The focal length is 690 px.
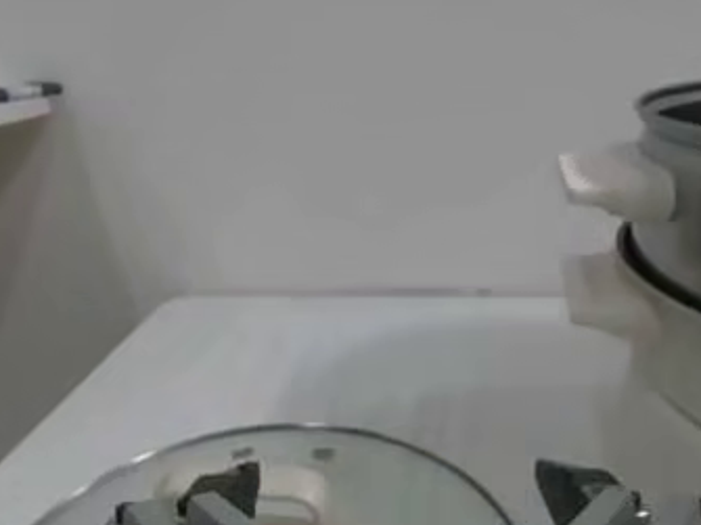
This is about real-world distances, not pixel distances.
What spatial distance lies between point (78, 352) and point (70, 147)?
234 millimetres

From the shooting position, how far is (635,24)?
0.584 meters

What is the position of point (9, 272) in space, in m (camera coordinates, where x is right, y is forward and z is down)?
(-0.380, 0.771, 0.013)

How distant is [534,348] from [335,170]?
254 millimetres

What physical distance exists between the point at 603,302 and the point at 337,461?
0.640 feet

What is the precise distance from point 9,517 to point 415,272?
1.367 feet

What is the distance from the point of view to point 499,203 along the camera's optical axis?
65.3cm

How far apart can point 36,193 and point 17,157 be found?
4.0 cm

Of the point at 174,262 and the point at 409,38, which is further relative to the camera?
the point at 174,262

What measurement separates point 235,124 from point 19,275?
0.310 metres

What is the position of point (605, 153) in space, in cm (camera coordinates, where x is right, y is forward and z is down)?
(12.5, 33.8, -5.3)

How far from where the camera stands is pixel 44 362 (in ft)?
2.629

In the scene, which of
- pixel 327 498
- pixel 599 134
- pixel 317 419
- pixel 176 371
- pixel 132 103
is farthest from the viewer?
pixel 132 103

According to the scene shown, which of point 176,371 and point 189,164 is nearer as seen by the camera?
point 176,371

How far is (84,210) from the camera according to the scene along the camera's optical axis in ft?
2.404

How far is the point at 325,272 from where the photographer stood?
0.707 meters

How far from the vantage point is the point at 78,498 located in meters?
0.421

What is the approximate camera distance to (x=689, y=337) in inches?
11.25

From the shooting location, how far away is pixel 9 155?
72.7 cm

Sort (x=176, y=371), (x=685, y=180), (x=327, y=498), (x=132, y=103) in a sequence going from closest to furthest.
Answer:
(x=685, y=180) < (x=327, y=498) < (x=176, y=371) < (x=132, y=103)

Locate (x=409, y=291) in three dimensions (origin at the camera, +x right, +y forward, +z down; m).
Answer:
(0.059, 0.695, 0.030)

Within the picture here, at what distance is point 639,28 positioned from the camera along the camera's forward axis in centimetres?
58.4

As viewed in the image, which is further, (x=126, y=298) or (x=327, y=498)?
(x=126, y=298)
